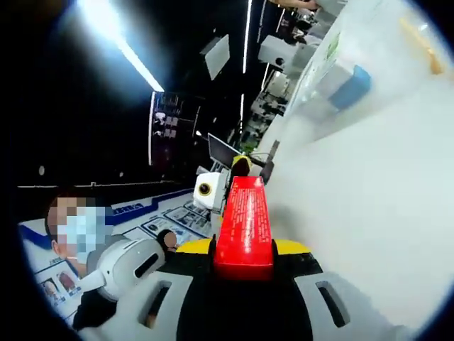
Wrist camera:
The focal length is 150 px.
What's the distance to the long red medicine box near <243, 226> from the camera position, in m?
0.116 meters
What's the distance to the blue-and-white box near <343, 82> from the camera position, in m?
0.140 meters
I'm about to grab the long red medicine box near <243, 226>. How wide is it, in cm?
4.0 centimeters
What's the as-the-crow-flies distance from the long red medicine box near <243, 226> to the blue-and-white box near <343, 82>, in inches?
8.4 inches
